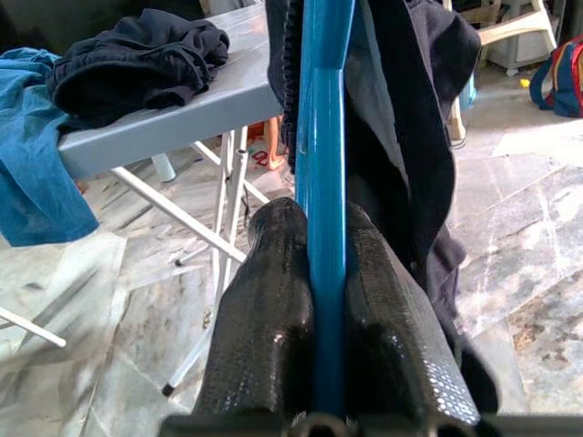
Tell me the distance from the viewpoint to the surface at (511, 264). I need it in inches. 40.6 inches
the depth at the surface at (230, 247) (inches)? 32.0 inches
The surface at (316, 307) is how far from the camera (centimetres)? 6.2 centimetres
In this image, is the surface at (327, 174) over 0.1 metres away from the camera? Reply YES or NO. NO
